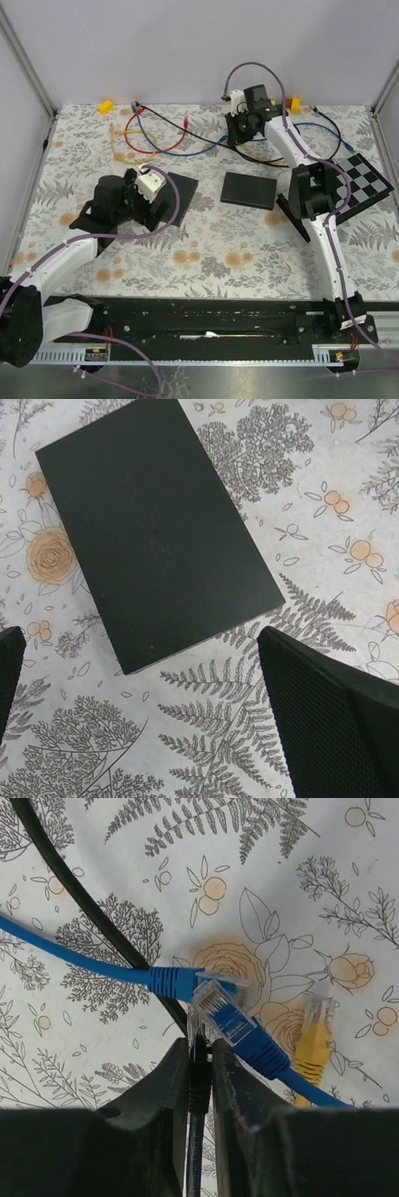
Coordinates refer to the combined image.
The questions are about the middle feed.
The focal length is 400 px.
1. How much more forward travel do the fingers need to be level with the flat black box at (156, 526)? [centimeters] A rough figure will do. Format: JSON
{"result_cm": 10}
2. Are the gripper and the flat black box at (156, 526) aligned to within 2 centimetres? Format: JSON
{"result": false}
